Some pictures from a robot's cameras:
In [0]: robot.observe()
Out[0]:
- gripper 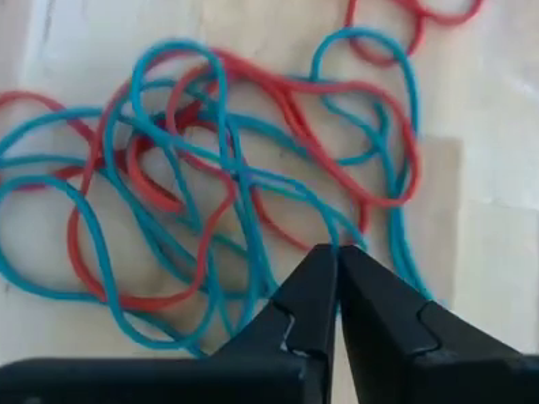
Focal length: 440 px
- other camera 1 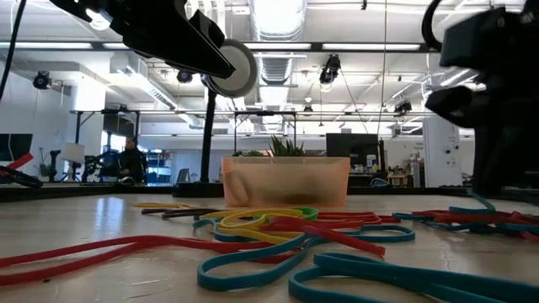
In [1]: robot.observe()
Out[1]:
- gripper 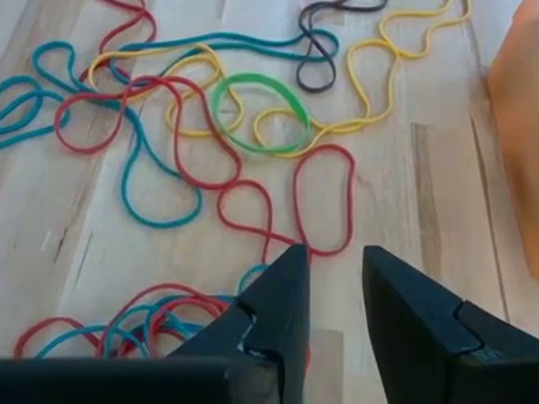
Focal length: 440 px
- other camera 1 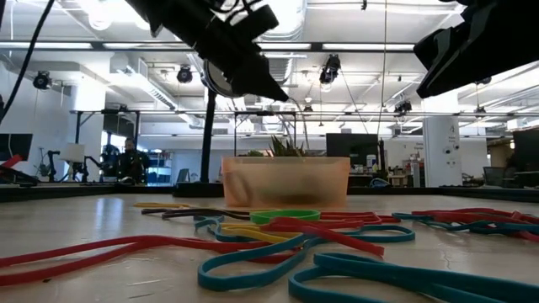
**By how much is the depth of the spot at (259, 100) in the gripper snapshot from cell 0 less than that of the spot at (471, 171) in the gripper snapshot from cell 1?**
134 mm.

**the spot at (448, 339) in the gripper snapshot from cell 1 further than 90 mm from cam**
No.

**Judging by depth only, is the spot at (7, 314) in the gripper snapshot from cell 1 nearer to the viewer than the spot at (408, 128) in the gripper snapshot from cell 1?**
Yes.

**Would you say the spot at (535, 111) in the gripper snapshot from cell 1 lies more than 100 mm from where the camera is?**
Yes.

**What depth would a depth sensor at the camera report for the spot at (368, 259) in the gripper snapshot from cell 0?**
96 mm.

